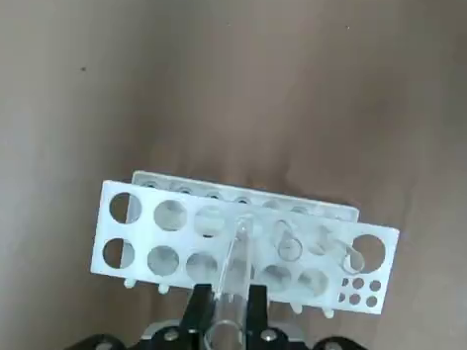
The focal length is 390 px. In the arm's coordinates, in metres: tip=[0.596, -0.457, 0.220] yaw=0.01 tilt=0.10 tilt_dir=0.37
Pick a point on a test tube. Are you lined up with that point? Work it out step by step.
Test tube: at (225, 333)
Spot straight below the gripper: (231, 305)
Error right in the image ≈ -0.003 m
Error up in the image ≈ 0.001 m
Image right, in the arm's axes = (cos(yaw), sin(yaw)) = (cos(0.01), sin(0.01)) = (1.000, 0.010)
Image up, in the arm's axes = (-sin(yaw), cos(yaw)) = (-0.010, 1.000)
Move = error right × image right + error up × image up = -0.003 × (1.000, 0.010) + 0.001 × (-0.010, 1.000) = (-0.003, 0.001) m
New position = tip + move = (0.596, -0.457) + (-0.003, 0.001) = (0.593, -0.456) m
Distance to move = √((-0.003)² + 0.001²) = 0.003 m
Lined up (within 0.02 m)? 0.003 < 0.02, so yes
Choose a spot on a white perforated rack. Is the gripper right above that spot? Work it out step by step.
White perforated rack: at (176, 234)
Spot straight below the gripper: (231, 305)
Error right in the image ≈ -0.037 m
Error up in the image ≈ 0.002 m
Image right, in the arm's axes = (cos(yaw), sin(yaw)) = (cos(0.01), sin(0.01)) = (1.000, 0.010)
Image up, in the arm's axes = (-sin(yaw), cos(yaw)) = (-0.010, 1.000)
Move = error right × image right + error up × image up = -0.037 × (1.000, 0.010) + 0.002 × (-0.010, 1.000) = (-0.037, 0.002) m
New position = tip + move = (0.596, -0.457) + (-0.037, 0.002) = (0.559, -0.455) m
Distance to move = √((-0.037)² + 0.002²) = 0.037 m
Lined up (within 0.02 m)? 0.037 ≥ 0.02, so no
